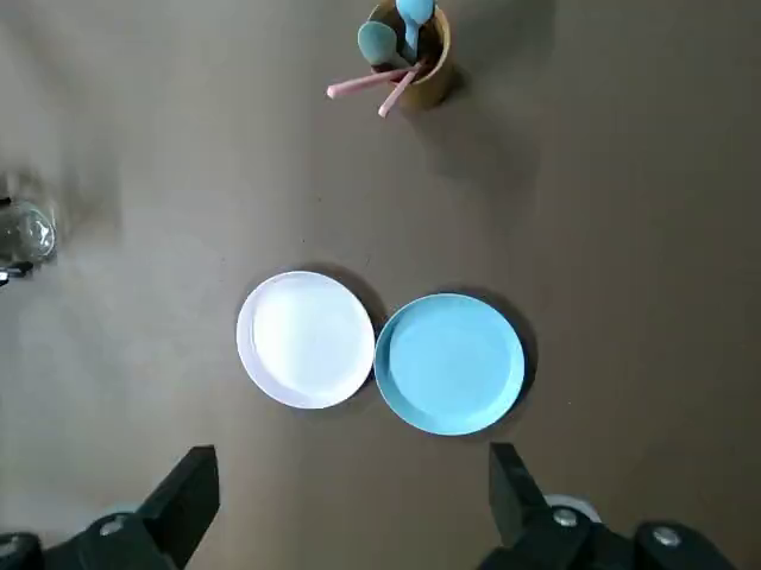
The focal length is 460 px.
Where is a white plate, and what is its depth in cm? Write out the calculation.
Location: (306, 339)
Edges: (237, 340), (375, 340)
Apparent size = 375 - 237 = 138 px
Actual size ~ 18.6 cm
Distance = focal length * actual size / apparent size = 460 * 18.6 / 138 = 62.0 cm
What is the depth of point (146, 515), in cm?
10.5
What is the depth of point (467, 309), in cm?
56.0
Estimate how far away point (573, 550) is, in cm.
8.7
